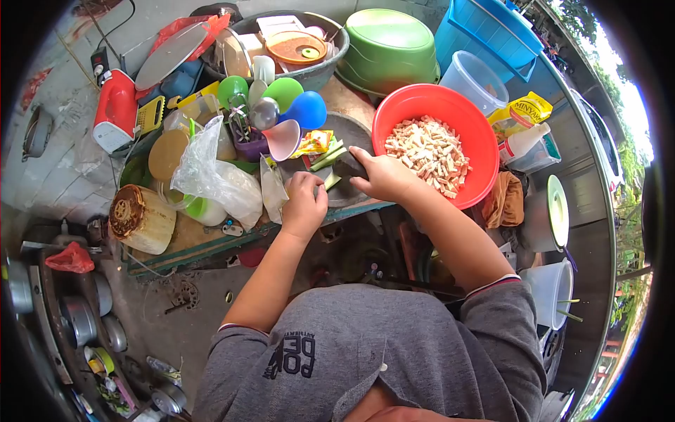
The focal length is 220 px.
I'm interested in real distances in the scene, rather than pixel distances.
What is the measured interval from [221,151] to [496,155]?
65.2 centimetres

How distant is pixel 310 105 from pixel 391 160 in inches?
6.24

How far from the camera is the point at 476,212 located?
0.52 m

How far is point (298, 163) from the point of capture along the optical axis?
1.548ft

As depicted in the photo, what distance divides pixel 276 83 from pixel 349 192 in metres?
0.26

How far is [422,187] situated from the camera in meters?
0.30

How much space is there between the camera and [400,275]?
3.891 ft

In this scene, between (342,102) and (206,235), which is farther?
(342,102)

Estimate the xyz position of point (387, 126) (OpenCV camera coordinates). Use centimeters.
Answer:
(15.2, -23.2, 51.6)

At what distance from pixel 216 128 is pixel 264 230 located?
25.5cm

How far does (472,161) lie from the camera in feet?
1.62

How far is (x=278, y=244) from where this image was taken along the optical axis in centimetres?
34.7

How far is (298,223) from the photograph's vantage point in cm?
34.3

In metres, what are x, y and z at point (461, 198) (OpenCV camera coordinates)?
(0.327, -0.042, 0.463)

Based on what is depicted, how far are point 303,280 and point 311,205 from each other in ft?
3.43

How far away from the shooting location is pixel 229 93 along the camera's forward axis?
0.37m

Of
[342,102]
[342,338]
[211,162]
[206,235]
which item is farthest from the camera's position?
[342,102]

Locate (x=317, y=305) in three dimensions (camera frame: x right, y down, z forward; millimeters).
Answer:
(-15, 113, 257)

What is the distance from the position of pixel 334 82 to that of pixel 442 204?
51.5cm

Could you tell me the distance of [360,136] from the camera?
49.0cm

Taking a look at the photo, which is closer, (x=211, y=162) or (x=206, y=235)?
(x=211, y=162)

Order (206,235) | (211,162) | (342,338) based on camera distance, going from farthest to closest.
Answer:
(206,235), (211,162), (342,338)
